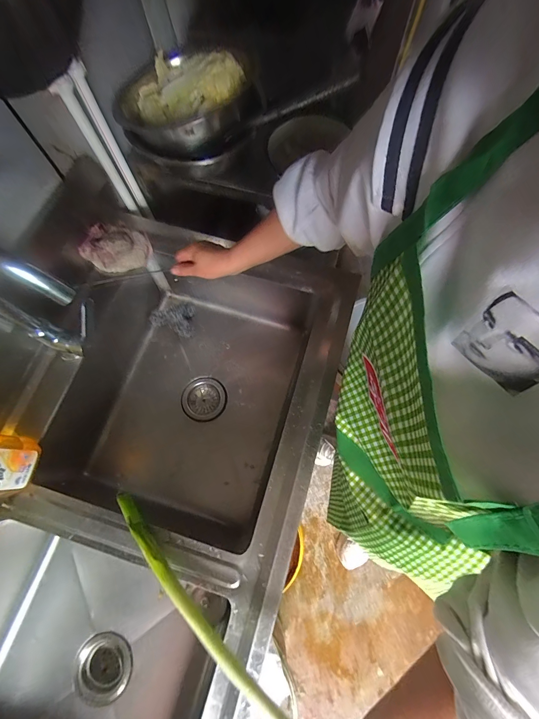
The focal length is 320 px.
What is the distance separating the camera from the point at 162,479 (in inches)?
28.03

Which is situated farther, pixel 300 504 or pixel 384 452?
pixel 300 504

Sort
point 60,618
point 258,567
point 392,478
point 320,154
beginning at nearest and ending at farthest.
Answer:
point 392,478 → point 320,154 → point 258,567 → point 60,618

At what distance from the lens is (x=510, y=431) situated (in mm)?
190

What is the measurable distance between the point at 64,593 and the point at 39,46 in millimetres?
1045

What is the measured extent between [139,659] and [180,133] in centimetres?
98.9

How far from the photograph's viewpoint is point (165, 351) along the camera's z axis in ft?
2.676

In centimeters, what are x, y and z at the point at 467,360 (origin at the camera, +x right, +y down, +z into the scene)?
(12.8, 0.1, 20.6)

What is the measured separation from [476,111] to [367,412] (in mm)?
299

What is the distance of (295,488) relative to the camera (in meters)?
0.544

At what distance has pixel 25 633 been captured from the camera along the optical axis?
24.24 inches

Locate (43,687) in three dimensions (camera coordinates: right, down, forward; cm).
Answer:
(-42.8, 62.2, 60.2)

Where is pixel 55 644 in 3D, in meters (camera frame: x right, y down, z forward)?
(-0.423, 0.563, 0.628)

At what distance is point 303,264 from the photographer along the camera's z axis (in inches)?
26.37

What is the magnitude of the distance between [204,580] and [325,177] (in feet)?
1.978

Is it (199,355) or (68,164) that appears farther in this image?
(199,355)

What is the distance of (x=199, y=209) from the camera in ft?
2.987

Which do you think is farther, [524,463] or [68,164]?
[68,164]

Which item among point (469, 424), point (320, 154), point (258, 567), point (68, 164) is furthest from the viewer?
point (68, 164)

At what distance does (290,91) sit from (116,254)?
26.96 inches

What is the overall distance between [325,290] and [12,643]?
916mm

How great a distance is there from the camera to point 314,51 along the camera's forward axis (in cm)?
86.6

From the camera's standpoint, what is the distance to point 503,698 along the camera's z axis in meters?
0.235
